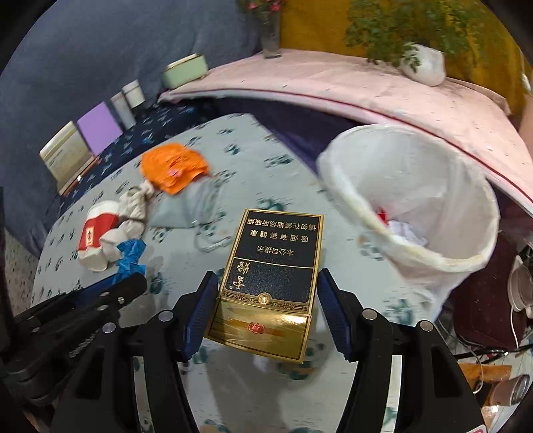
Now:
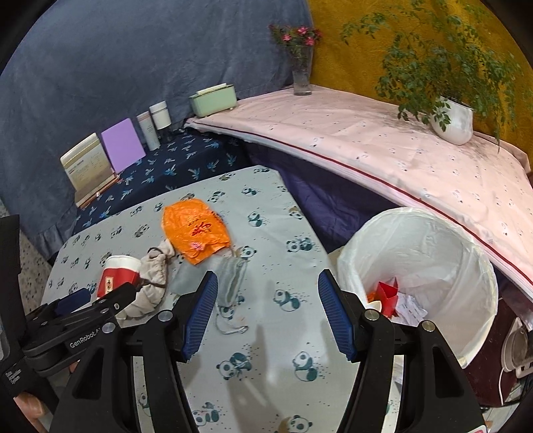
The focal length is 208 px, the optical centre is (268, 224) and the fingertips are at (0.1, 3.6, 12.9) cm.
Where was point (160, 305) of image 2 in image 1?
[140, 240]
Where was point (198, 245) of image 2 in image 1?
[175, 171]
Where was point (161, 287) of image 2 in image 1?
[140, 222]
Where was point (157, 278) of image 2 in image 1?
[135, 212]
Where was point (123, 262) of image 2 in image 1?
[103, 209]
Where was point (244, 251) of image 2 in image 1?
[222, 175]
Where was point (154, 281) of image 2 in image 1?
[132, 216]
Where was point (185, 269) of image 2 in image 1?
[164, 203]
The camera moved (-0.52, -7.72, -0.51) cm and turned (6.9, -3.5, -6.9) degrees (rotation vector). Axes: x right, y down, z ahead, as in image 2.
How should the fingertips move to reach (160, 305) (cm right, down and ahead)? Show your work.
Same point in image 1: (140, 240)
Lens distortion: too large to triangulate
Estimated depth ≈ 23.5 cm
Right of the camera ≈ -14.4 cm
Down from the camera ≈ 10.9 cm
From the fingertips = (right, down, depth) - fingertips = (-14.4, 10.9, 23.5) - (0.1, 3.6, 12.9) = (-14.5, 7.3, 10.6) cm
Between the fingers? no
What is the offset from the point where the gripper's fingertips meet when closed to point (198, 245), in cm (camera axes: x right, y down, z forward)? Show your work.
Same point in image 1: (175, 171)
Lens distortion: too large to triangulate
Estimated depth ≈ 25.6 cm
Right of the camera ≈ -9.0 cm
Down from the camera ≈ 2.7 cm
From the fingertips = (right, down, depth) - fingertips = (-9.0, 2.7, 25.6) - (0.1, 3.6, 12.9) = (-9.1, -0.9, 12.7) cm
Between the fingers? no
